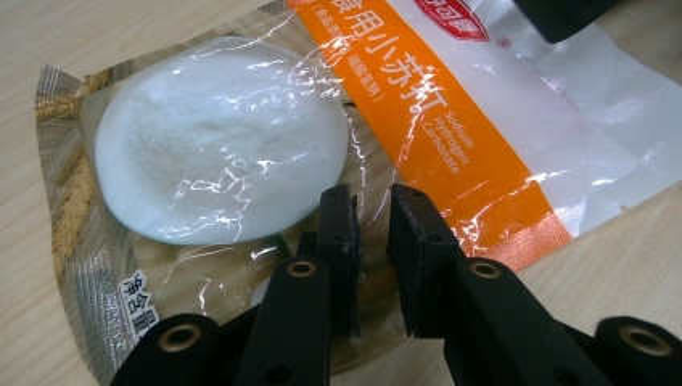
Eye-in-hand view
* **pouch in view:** yep
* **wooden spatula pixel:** no wooden spatula in view
